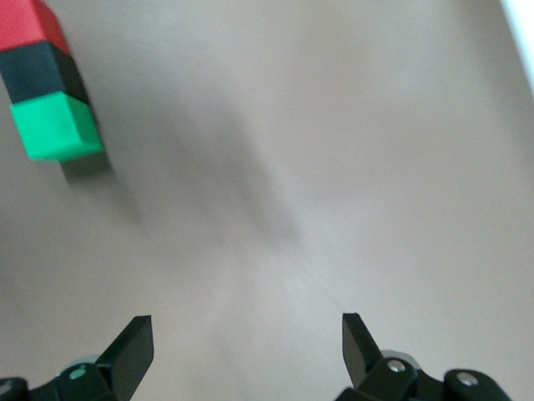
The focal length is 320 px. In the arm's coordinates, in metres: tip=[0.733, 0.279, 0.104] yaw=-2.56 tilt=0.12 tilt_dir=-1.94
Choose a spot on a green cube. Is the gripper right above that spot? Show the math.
Green cube: pixel (56, 125)
Going straight down, the gripper lands at: (242, 268)
Error right in the image ~ -0.124 m
Error up in the image ~ 0.109 m
Image right, in the arm's axes = (cos(yaw), sin(yaw)) = (cos(-2.56), sin(-2.56)) = (-0.836, -0.549)
Image up, in the arm's axes = (-sin(yaw), cos(yaw)) = (0.549, -0.836)
Move = error right * image right + error up * image up = -0.124 * (-0.836, -0.549) + 0.109 * (0.549, -0.836) = (0.164, -0.023) m
Goal = tip + move = (0.733, 0.279) + (0.164, -0.023) = (0.897, 0.256) m
Length of the move = sqrt(0.164**2 + (-0.023)**2) = 0.166 m
Lined up (within 0.02 m)? 0.166 >= 0.02, so no
